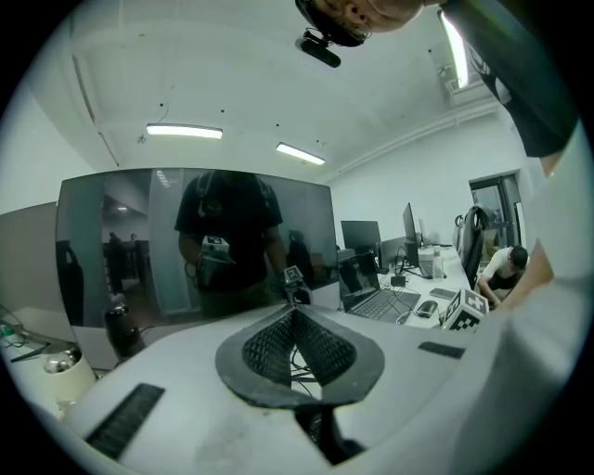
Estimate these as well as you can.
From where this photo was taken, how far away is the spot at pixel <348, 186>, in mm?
About 3801 mm.
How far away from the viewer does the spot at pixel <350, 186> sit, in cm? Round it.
About 376 cm.
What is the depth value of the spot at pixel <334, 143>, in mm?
Depth: 3291 mm.
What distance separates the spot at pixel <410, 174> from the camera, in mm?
2458 mm from the camera.
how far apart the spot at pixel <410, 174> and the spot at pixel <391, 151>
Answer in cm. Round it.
About 78 cm.
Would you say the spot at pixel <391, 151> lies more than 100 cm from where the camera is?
yep
